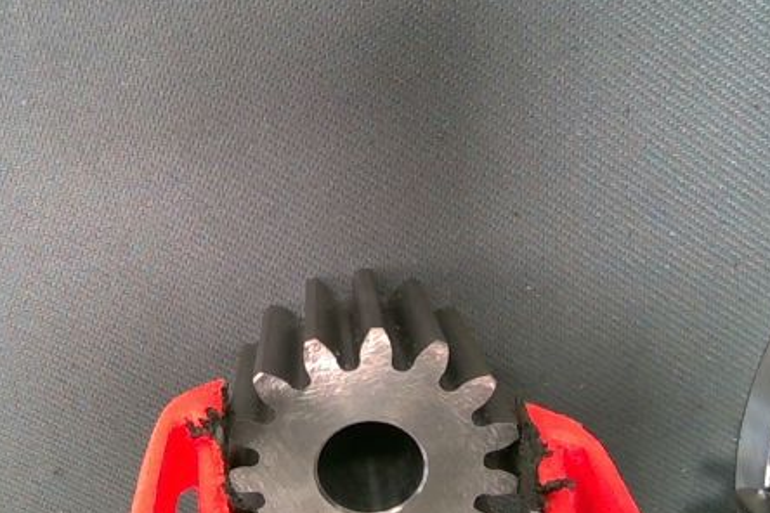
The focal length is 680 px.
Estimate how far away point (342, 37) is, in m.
0.102
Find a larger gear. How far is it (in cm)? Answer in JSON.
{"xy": [370, 448], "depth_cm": 9.6}
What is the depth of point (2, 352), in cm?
11.7
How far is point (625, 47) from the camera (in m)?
0.102
